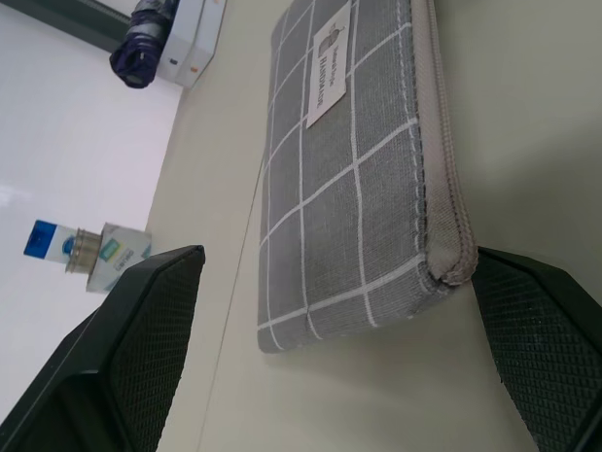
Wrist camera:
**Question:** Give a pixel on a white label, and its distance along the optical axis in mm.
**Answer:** <329, 64>, 153 mm

